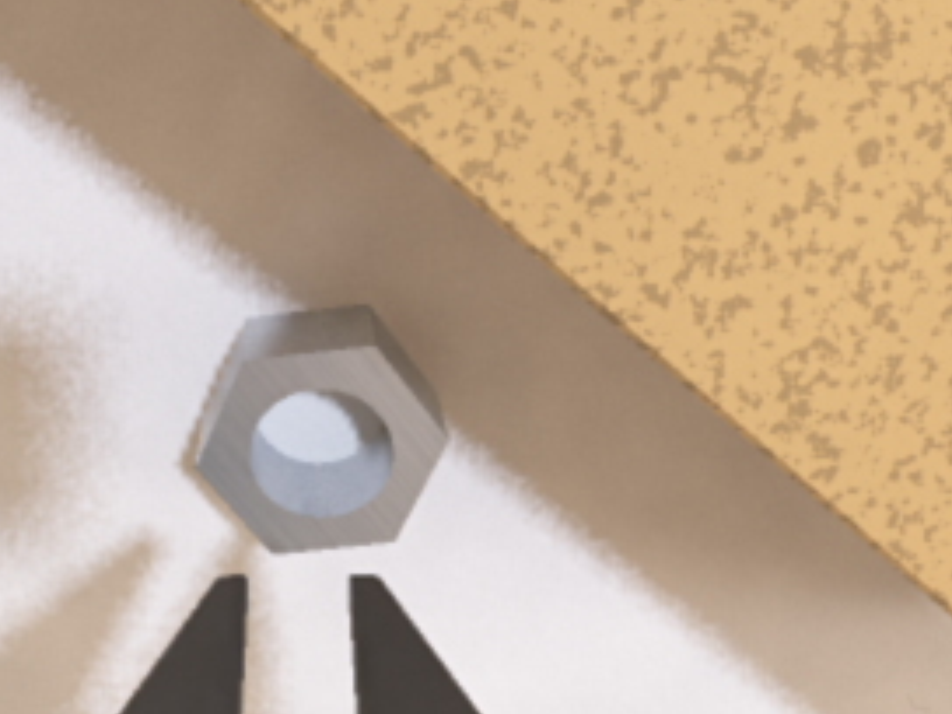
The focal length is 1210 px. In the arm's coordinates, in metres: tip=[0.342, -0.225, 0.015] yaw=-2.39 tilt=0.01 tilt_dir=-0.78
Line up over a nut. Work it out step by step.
Nut: at (320, 488)
Spot straight below the gripper: (297, 363)
Gap right in the image ~ 0.004 m
Gap up in the image ~ -0.018 m
Image right, in the arm's axes = (cos(yaw), sin(yaw)) = (cos(-2.39), sin(-2.39)) = (-0.731, -0.683)
Image up, in the arm's axes = (-sin(yaw), cos(yaw)) = (0.683, -0.731)
Move = gap right * image right + gap up * image up = 0.004 * (-0.731, -0.683) + (-0.018) * (0.683, -0.731) = (-0.015, 0.010) m
New position = tip + move = (0.342, -0.225) + (-0.015, 0.010) = (0.327, -0.215) m
Distance to move = sqrt((-0.015)**2 + 0.010**2) = 0.018 m
Lined up to begin with (within 0.02 m)? 0.018 < 0.02, so yes
